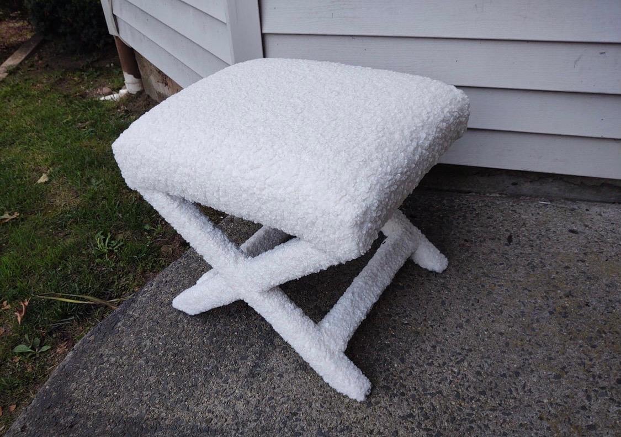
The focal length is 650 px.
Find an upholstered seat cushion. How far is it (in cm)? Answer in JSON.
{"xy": [296, 145], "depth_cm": 94.7}
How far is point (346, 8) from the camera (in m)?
1.378
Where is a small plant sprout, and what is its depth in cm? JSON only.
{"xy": [31, 347], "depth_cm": 135.5}
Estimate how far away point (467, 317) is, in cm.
125.4
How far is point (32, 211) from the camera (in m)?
1.774
